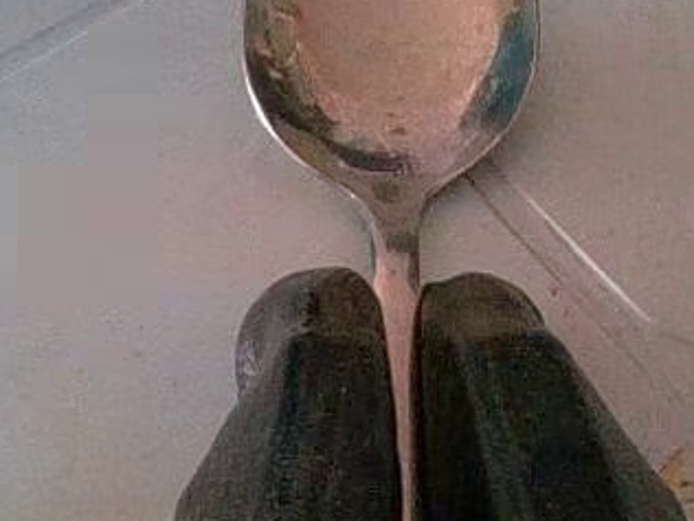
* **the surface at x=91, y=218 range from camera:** 4.6 in
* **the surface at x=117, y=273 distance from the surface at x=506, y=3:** 2.5 in
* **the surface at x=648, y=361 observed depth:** 4.2 in
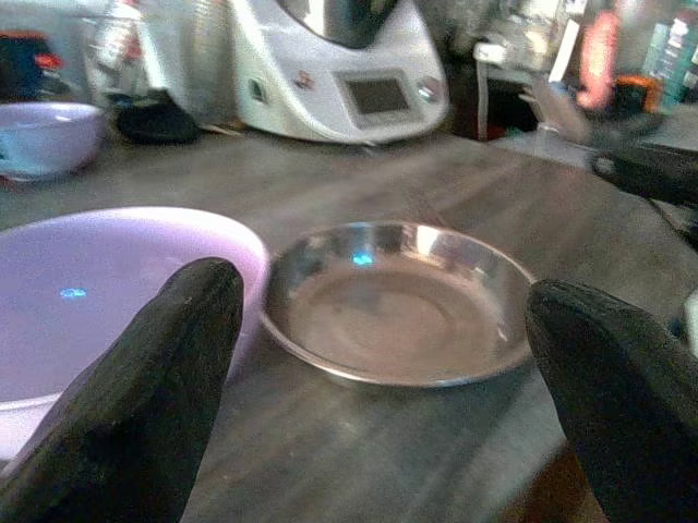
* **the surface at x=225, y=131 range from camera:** 25.5 in
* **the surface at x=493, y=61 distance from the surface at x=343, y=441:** 30.5 in
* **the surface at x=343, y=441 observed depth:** 7.5 in
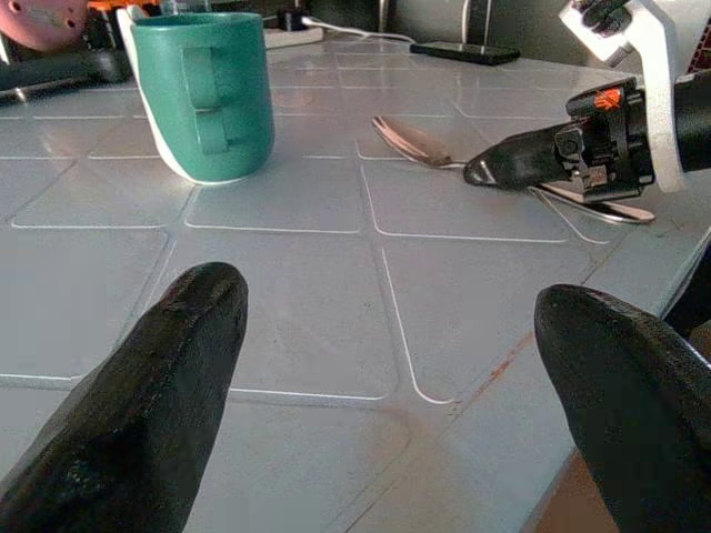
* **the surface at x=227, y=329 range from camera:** 3.5 in
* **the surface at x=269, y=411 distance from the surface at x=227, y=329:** 2.8 in
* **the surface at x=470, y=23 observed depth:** 33.3 in
